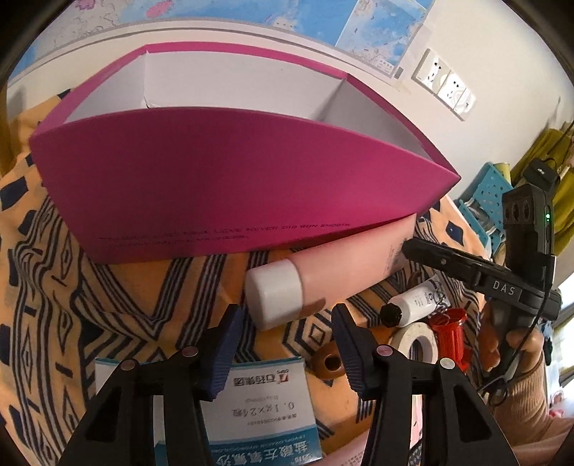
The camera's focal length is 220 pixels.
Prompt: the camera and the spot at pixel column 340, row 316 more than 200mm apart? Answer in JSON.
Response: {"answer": false}

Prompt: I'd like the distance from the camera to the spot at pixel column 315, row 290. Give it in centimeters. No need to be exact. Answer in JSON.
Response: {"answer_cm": 12}

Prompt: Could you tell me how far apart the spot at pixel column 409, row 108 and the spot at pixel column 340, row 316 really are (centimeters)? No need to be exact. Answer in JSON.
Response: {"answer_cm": 48}

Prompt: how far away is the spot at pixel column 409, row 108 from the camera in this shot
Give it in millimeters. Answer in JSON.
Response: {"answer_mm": 345}

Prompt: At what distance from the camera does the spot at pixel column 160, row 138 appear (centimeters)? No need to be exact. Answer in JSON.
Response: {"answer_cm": 6}

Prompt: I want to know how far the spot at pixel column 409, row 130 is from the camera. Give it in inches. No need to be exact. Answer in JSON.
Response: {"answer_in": 7}

